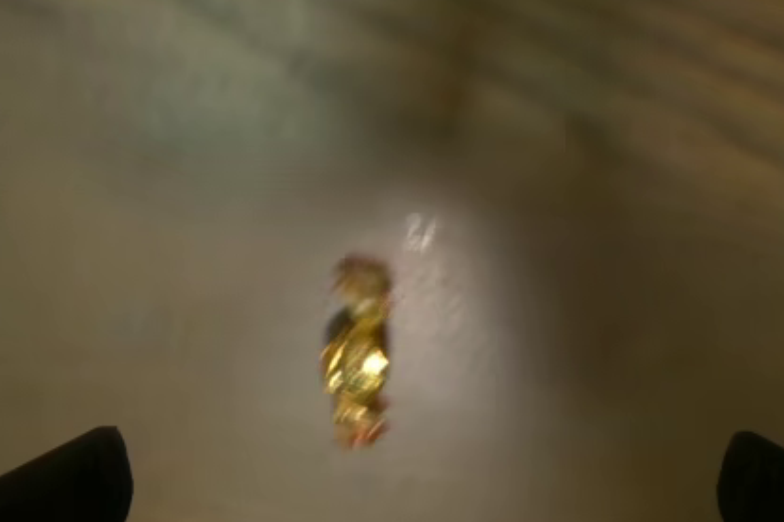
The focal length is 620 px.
Looking at the image, how far left or right of the fingertips is the lone gold candy at (355, 355) in cm? Round it. Answer: left 3
Looking at this photo, what's the depth of the lone gold candy at (355, 355) in cm? Round it. Leave out the unit. Answer: 20
